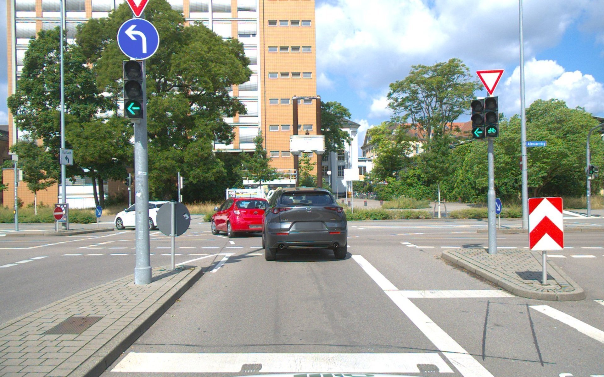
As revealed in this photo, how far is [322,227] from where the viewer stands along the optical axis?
10.4m

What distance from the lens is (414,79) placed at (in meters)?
59.9

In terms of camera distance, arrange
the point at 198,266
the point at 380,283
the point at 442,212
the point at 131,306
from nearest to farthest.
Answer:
1. the point at 131,306
2. the point at 380,283
3. the point at 198,266
4. the point at 442,212

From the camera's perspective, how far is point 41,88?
4297 centimetres

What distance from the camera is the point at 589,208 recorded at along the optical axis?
32.2 meters

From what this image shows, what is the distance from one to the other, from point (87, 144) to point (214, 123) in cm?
1141

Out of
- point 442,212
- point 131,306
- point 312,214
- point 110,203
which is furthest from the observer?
point 110,203

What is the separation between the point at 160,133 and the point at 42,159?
1134cm

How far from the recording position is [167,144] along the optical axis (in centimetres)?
4630

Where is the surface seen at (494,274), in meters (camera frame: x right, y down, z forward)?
(3.11, 1.41, 8.42)

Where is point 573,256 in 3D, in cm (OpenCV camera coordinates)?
(573, 146, 1089)

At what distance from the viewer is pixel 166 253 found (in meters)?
13.0

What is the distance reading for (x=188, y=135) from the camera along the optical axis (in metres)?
47.4

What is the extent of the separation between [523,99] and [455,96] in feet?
133

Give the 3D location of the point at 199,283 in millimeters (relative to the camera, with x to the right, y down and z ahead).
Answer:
(-1734, 1521, 8230)

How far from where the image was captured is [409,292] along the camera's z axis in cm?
756

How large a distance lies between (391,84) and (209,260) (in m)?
54.4

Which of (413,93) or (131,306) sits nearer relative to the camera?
(131,306)

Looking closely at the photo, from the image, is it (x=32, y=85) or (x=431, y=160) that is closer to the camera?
(x=431, y=160)

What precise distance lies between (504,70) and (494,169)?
30.4m

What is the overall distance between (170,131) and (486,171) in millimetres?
27943

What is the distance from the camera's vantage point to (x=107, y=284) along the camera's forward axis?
761 cm

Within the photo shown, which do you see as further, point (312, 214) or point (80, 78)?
point (80, 78)
